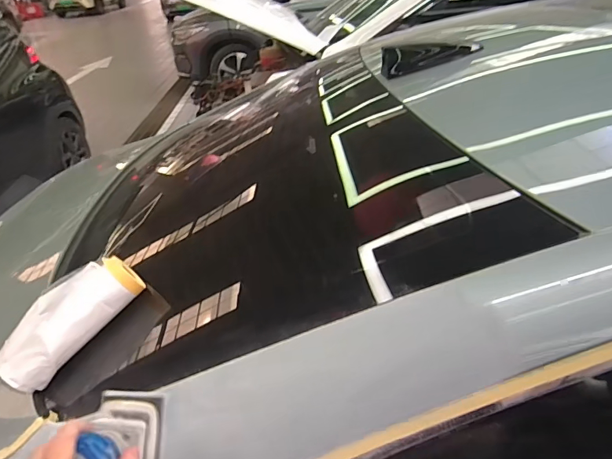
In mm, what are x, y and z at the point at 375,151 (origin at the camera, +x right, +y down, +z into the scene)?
(369, -413, 2212)

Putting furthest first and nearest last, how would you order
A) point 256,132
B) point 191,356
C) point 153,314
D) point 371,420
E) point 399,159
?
point 399,159
point 256,132
point 191,356
point 153,314
point 371,420

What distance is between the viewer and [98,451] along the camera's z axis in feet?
1.232

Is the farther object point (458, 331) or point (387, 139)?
point (387, 139)

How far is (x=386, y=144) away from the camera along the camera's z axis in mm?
2130

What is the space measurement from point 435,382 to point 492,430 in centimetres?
7.6

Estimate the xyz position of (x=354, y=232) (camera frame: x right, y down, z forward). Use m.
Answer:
(0.213, 0.013, 1.814)

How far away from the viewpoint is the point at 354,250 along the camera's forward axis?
5.837 ft

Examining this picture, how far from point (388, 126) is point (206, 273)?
1379 millimetres

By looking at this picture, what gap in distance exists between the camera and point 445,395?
1.378 ft

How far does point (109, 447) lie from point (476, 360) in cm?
36.4

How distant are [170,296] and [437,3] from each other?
2060 millimetres

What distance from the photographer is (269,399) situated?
43.4 centimetres

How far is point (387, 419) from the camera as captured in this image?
0.427 m

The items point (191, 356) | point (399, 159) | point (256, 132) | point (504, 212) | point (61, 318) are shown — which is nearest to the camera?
point (61, 318)

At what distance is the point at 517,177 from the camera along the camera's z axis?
4.457ft

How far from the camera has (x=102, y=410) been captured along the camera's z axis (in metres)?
0.448

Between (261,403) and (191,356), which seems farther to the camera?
(191,356)

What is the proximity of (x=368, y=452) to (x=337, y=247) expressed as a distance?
1402 mm

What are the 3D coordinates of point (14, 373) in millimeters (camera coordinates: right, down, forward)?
(-380, 188, 529)

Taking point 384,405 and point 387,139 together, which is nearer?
point 384,405

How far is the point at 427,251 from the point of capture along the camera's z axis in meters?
0.882

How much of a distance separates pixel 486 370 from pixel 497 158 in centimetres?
114.6
